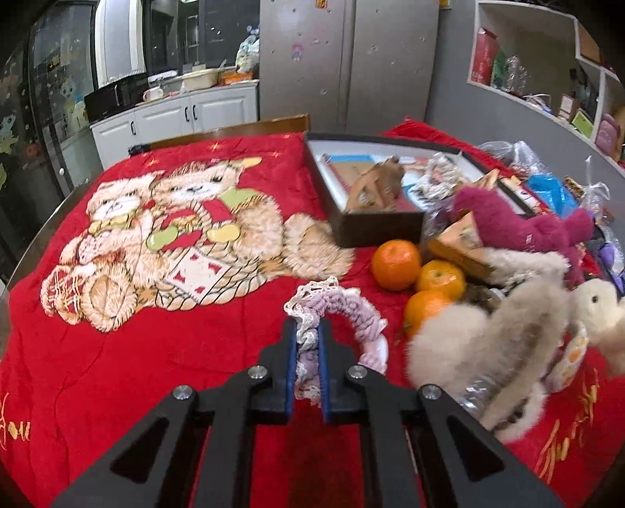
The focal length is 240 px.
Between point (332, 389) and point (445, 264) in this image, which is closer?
point (332, 389)

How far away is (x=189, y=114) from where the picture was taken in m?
1.253

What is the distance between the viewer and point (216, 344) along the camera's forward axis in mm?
141

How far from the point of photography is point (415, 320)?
0.460 feet

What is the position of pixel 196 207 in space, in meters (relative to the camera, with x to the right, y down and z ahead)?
(-0.130, -0.053, 0.247)

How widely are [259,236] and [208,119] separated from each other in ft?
5.062

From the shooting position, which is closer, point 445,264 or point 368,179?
point 445,264

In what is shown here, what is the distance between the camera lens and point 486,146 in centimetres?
56.5

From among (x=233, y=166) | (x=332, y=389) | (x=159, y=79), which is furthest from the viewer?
(x=159, y=79)

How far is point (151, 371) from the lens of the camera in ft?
0.394

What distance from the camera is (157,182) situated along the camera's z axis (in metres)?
0.292

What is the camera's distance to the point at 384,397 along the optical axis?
0.065 metres

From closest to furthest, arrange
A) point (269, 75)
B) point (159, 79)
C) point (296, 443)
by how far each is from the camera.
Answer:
point (296, 443)
point (269, 75)
point (159, 79)

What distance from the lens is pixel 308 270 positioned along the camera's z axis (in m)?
0.192

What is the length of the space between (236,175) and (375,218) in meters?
0.203

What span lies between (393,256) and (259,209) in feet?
0.470

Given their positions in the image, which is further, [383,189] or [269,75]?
[269,75]

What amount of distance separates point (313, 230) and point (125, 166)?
0.407 m

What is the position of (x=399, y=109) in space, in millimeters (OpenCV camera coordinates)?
(472, -779, 1079)

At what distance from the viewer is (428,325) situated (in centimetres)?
10.8

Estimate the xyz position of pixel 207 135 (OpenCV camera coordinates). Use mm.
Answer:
(-244, -282, 485)

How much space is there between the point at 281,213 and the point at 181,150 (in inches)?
11.80

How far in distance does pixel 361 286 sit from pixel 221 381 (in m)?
0.121
